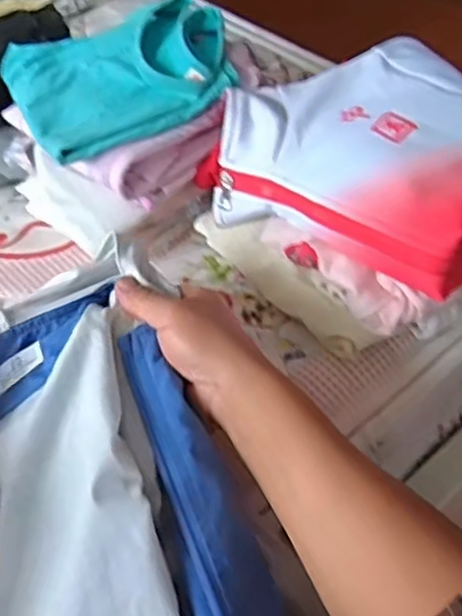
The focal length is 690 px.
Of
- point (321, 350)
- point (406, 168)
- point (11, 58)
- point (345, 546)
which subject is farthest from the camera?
point (11, 58)

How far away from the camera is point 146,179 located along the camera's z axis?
1.913 ft

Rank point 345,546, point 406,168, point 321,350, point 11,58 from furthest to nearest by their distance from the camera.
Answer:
point 11,58
point 321,350
point 406,168
point 345,546

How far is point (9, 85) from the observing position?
2.110 feet

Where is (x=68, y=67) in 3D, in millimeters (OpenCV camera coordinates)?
(-146, -219, 618)

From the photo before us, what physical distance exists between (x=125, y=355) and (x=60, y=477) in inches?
3.39

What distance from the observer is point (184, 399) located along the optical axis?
0.445 m

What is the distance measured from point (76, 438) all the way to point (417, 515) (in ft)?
0.653

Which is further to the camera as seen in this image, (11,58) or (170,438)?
(11,58)

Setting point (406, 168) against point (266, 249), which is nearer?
point (406, 168)

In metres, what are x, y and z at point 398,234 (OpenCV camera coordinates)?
(0.122, -0.054, 0.493)

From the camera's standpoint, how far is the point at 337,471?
408 millimetres

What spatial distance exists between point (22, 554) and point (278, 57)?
2.360 ft

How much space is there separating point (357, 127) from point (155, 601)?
35.9cm

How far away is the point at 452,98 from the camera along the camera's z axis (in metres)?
0.557

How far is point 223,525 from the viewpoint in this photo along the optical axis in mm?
415

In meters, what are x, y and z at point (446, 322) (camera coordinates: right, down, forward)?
(0.176, 0.010, 0.561)

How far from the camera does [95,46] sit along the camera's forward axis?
0.614m

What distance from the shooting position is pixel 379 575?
0.382m

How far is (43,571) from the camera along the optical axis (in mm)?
398

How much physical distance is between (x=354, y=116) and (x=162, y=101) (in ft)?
0.542

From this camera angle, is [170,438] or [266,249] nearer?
[170,438]

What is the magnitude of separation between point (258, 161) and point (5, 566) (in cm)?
33.2
